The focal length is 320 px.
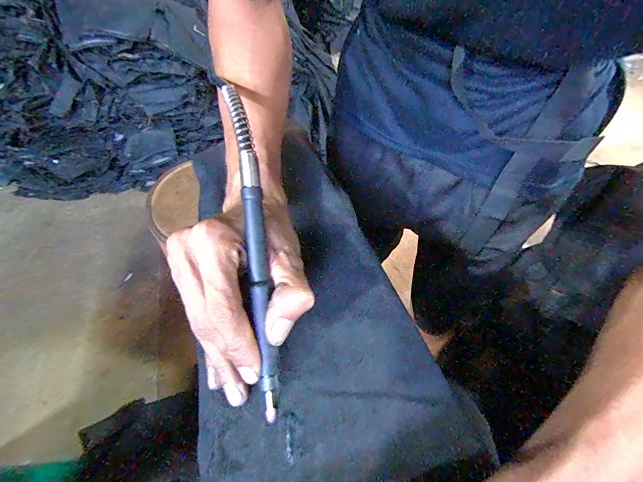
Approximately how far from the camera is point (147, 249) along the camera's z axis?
51.20 inches

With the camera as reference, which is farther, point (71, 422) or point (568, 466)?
point (71, 422)

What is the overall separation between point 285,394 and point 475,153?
35.3 cm

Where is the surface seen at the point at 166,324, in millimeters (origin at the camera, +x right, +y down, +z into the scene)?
(-542, 290, 1126)

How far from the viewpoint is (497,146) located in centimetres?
38.0

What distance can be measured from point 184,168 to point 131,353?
0.632m

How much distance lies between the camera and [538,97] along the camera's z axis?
33.3 cm

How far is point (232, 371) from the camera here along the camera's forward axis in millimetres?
209

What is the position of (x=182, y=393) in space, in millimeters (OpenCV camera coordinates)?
(-434, 475, 1006)

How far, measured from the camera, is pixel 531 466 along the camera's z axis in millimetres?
153

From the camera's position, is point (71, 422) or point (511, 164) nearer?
point (511, 164)

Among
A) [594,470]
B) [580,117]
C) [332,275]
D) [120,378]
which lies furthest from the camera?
[120,378]

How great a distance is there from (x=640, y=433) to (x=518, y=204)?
0.338 m

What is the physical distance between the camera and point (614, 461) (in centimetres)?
14.0

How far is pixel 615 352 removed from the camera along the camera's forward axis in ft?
0.552

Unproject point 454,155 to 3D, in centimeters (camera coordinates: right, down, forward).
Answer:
(17.0, -11.0, 41.3)

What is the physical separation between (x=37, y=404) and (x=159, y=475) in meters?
0.406

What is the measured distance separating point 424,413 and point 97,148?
1646 mm

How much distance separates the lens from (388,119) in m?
0.428

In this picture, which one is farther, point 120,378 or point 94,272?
point 94,272

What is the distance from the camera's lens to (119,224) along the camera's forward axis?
1396 mm

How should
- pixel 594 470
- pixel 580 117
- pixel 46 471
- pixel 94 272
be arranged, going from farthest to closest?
1. pixel 94 272
2. pixel 46 471
3. pixel 580 117
4. pixel 594 470

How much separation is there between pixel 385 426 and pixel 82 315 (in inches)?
50.01
